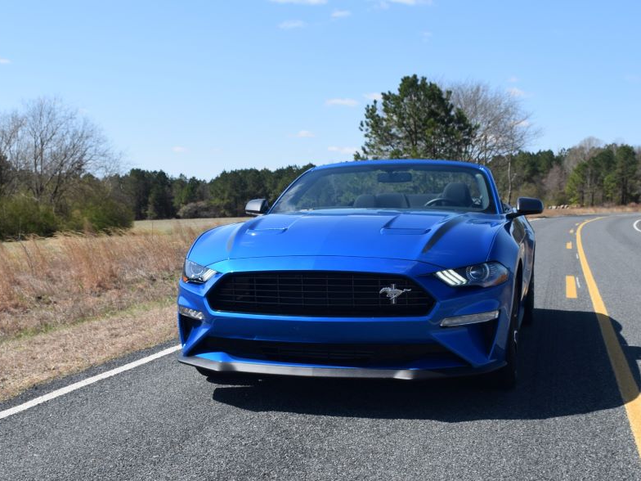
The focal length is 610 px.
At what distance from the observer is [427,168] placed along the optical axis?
17.7 feet

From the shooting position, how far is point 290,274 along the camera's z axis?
11.2ft

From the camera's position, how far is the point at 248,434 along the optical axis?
128 inches

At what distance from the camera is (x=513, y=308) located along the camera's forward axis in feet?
12.5

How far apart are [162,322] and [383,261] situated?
4.12m

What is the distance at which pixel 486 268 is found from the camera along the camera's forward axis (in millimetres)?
3446

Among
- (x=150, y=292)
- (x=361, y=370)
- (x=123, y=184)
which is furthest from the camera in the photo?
(x=123, y=184)

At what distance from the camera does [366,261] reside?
10.9 feet

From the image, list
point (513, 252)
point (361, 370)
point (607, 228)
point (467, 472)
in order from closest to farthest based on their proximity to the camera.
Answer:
point (467, 472) → point (361, 370) → point (513, 252) → point (607, 228)

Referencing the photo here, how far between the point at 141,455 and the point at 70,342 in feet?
10.8

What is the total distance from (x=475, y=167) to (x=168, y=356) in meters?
3.18

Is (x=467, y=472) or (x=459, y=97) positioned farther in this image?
(x=459, y=97)

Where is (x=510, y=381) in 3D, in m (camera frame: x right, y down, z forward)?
(1.20, 0.89, 3.74)

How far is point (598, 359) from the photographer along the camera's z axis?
4.61 metres

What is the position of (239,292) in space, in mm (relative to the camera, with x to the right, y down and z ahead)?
(-453, 297, 3534)

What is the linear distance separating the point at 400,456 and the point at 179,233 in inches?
561

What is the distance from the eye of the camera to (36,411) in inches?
153

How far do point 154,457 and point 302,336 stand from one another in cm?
92

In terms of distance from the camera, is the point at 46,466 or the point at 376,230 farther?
the point at 376,230

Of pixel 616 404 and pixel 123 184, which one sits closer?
pixel 616 404

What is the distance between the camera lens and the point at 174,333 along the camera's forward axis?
244 inches

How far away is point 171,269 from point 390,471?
9.85 m

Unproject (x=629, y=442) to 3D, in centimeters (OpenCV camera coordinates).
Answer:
(157, 103, 293)
